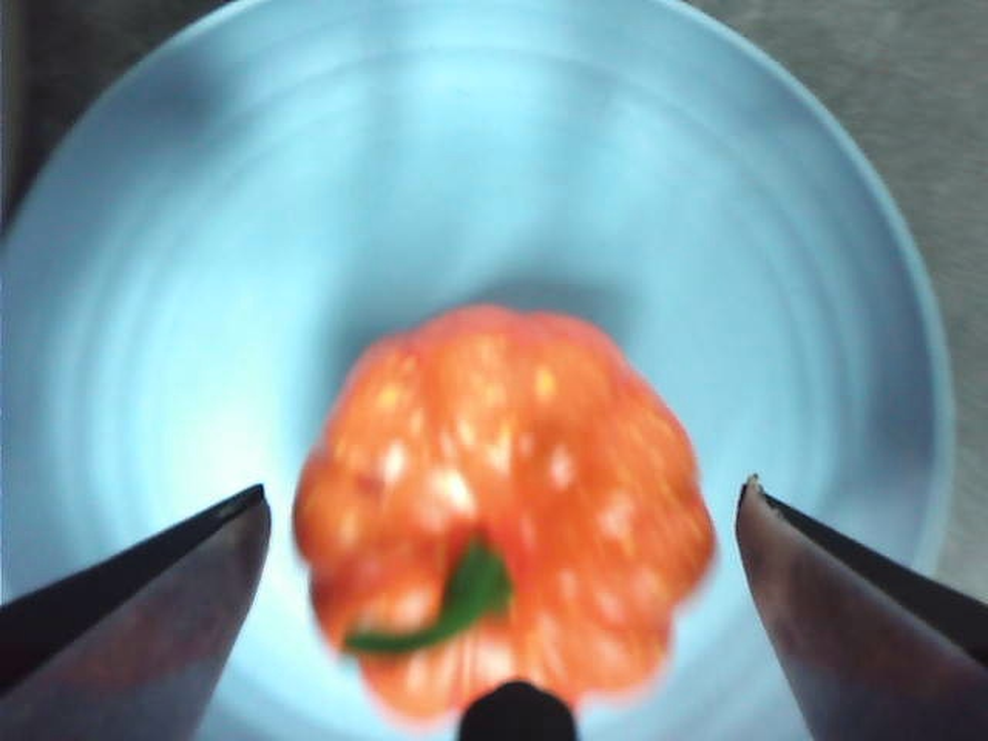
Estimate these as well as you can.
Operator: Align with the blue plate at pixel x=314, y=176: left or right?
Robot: left
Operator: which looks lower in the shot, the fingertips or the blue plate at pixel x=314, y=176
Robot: the fingertips
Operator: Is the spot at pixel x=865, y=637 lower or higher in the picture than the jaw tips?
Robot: lower
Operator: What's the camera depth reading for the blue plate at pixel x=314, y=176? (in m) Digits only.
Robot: 0.16
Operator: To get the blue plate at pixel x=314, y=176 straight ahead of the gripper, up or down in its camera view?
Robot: up
